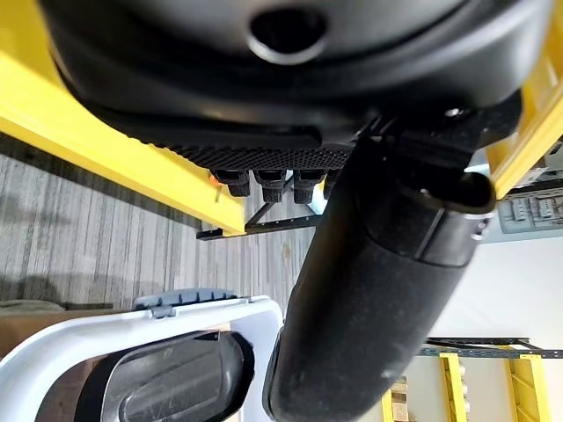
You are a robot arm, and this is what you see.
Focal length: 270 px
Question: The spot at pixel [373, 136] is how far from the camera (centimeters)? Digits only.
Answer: 6.4

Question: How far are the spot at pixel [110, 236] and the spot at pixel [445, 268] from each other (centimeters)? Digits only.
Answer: 78.5

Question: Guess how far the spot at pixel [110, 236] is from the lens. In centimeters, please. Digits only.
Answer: 67.4

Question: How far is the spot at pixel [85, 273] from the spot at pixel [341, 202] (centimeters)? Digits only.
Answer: 73.3

